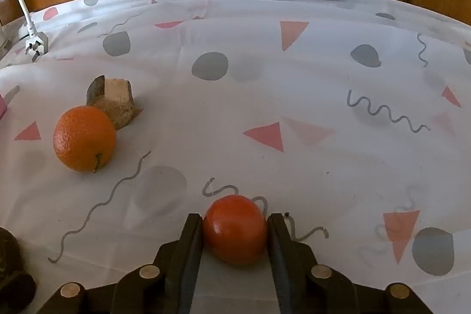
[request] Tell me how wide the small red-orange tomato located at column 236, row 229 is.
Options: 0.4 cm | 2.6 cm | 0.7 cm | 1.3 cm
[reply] 2.6 cm
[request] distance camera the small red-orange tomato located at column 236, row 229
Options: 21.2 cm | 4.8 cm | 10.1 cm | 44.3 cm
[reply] 10.1 cm
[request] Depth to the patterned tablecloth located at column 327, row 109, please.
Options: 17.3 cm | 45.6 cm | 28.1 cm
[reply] 17.3 cm
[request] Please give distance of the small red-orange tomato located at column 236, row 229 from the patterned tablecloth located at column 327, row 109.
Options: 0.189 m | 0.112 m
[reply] 0.112 m
